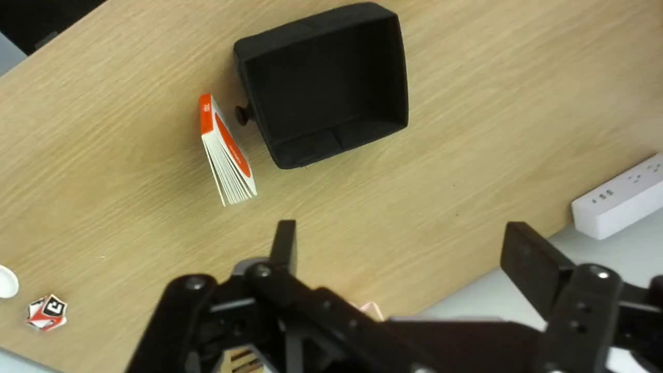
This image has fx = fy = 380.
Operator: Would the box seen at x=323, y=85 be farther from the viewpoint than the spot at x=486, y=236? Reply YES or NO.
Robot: NO.
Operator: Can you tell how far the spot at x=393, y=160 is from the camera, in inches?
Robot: 21.7
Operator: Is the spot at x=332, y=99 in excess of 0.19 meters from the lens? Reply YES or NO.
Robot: YES.
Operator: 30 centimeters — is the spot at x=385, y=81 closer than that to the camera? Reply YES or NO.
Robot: NO.
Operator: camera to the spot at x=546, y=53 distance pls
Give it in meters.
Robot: 0.523
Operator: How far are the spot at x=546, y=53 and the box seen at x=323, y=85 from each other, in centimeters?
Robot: 31.8
